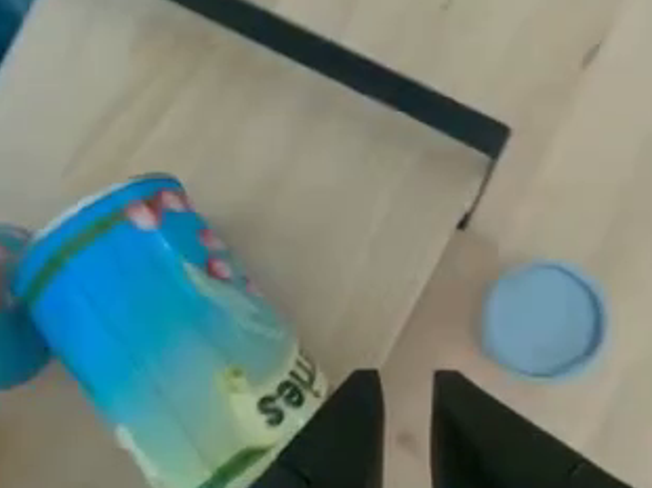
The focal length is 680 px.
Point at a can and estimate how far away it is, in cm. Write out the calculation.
Position in the image: (165, 329)
Edge pixels: (92, 399), (251, 281)
Size in pixels = √((251 - 92)² + (399 - 281)²) = 198 px
Real size ≈ 5.9 cm
Depth = focal length · real size / size in pixels = 680 · 5.9 / 198 = 20.3 cm
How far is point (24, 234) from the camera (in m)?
0.25
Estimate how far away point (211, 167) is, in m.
0.26
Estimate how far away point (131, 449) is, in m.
0.20
